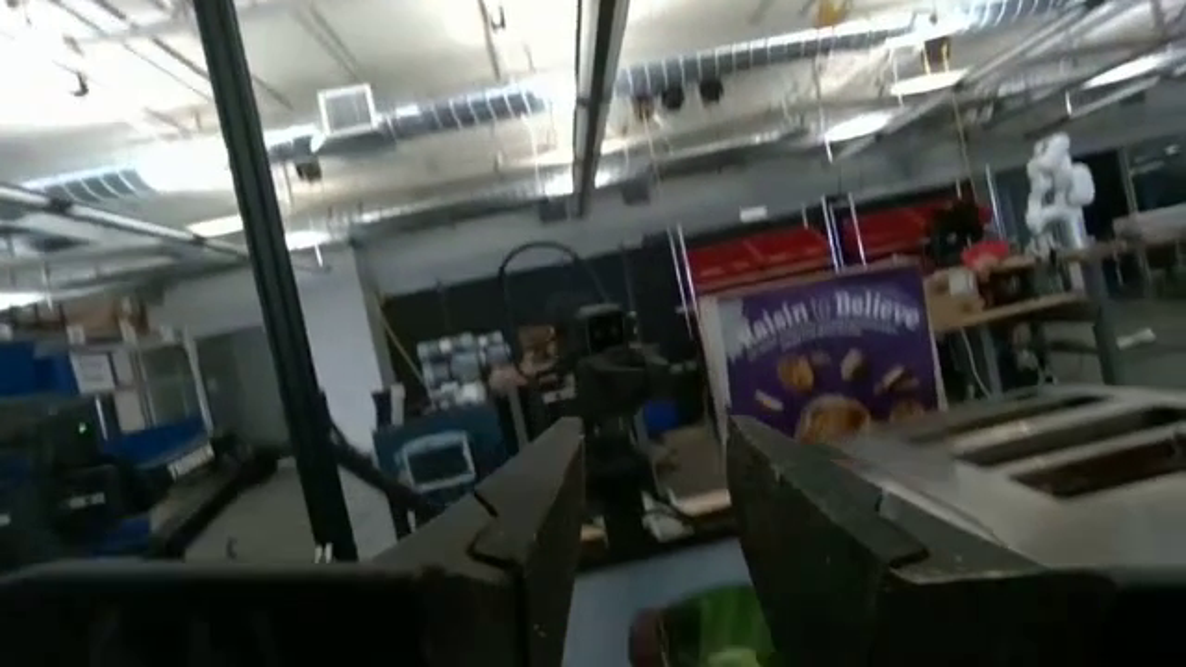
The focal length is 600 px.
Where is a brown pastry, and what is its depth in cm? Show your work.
Location: (834, 417)
Edges: (799, 419), (870, 419)
Size in pixels = 870 − 799 = 71 px
Actual size ≈ 6.5 cm
Distance from the camera = focal length × actual size ÷ size in pixels = 600 × 6.5 ÷ 71 = 54.9 cm
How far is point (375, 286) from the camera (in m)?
4.70
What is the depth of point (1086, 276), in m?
2.99
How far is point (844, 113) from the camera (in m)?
4.58
